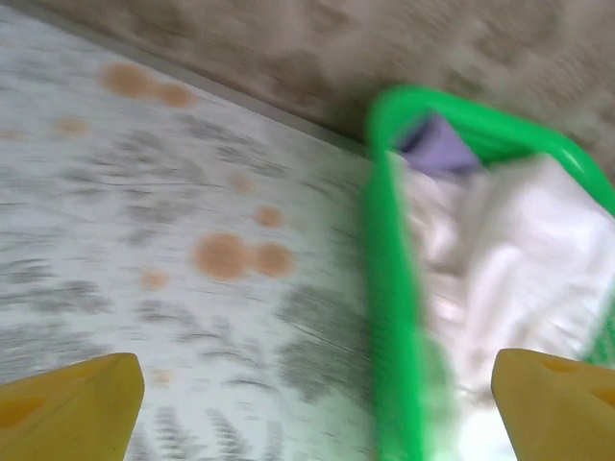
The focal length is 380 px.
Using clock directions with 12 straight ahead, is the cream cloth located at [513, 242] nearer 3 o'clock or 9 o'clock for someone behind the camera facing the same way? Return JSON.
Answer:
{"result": "3 o'clock"}
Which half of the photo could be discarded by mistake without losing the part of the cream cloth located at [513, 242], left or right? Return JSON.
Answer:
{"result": "left"}
